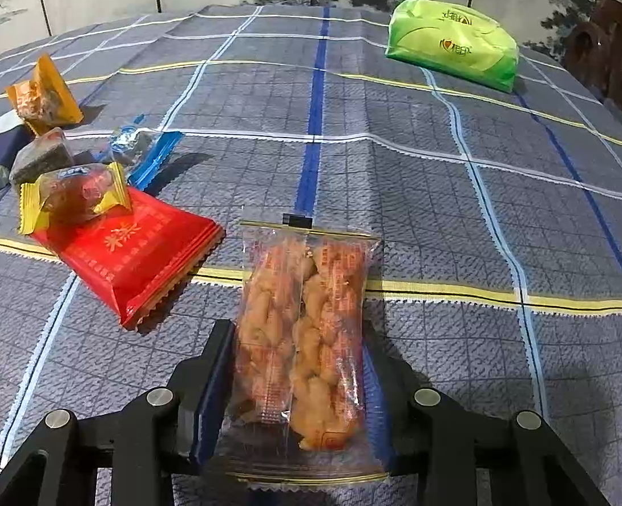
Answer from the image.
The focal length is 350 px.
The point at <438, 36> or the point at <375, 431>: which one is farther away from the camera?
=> The point at <438, 36>.
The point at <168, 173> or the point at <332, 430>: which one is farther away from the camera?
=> The point at <168, 173>.
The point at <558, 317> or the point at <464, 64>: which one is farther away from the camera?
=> The point at <464, 64>.
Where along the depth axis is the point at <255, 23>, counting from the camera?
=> 38.3 cm.
